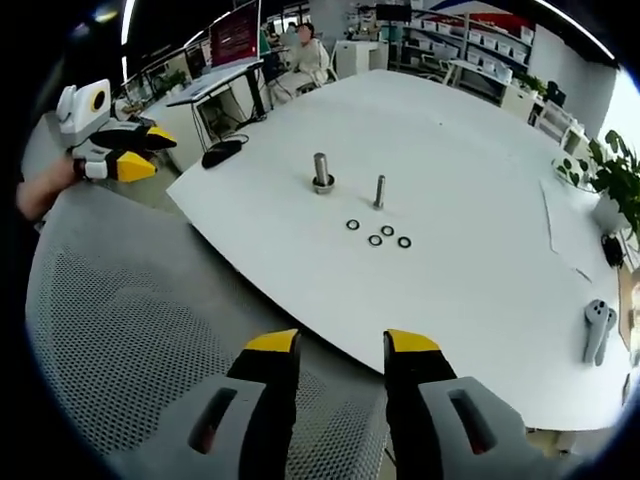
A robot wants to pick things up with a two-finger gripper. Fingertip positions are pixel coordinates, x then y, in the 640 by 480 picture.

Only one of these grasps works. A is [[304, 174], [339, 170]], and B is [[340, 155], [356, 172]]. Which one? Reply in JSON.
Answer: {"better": "A", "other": "misses"}

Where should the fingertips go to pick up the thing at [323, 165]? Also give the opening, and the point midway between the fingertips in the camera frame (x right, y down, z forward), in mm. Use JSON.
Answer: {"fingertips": [[304, 172], [338, 169]], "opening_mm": 53, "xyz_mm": [-19, -104, 314]}

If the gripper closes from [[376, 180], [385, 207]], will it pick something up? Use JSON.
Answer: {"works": true}

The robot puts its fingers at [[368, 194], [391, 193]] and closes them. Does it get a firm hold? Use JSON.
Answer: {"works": true}

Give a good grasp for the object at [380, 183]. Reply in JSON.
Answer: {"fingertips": [[363, 198], [394, 188]]}

